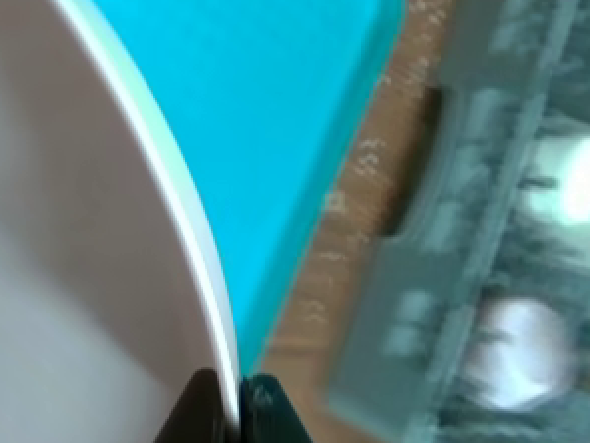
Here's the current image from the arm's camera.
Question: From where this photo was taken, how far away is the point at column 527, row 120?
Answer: 22.1 inches

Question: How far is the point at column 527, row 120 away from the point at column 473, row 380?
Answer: 10.6 inches

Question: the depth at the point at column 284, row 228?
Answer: 20.9 inches

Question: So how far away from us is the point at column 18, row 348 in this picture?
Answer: 4.8 inches

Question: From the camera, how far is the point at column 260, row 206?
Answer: 19.9 inches

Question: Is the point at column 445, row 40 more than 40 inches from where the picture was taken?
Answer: no

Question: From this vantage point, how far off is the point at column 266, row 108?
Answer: 19.0 inches

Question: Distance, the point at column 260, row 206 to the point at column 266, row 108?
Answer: 3.0 inches

